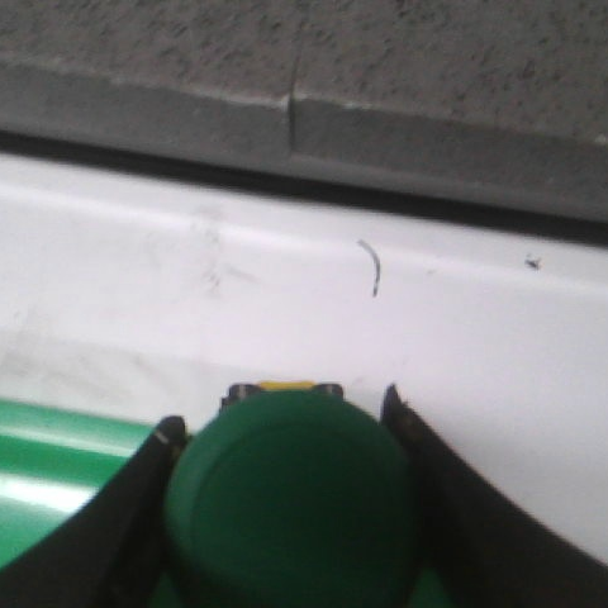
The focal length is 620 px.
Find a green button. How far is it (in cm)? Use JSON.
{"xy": [290, 507], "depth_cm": 8.2}
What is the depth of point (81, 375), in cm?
26.5
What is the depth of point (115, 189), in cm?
29.2
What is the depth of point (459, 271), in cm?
27.7
